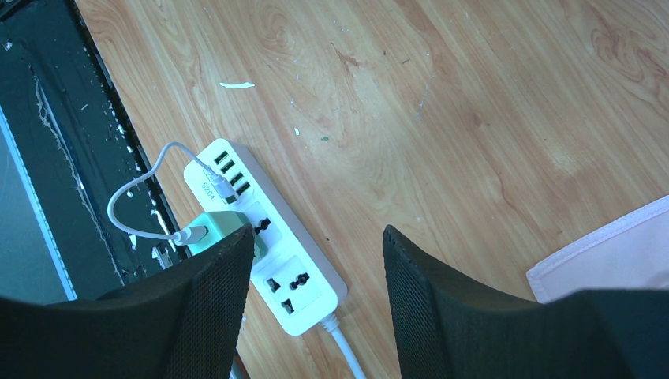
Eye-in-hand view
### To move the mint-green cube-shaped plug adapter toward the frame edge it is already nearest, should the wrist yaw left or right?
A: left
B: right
B

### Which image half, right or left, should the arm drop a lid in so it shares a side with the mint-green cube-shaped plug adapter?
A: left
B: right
A

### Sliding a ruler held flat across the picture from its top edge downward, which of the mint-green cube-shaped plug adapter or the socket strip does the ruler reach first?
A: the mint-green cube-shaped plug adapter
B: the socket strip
A

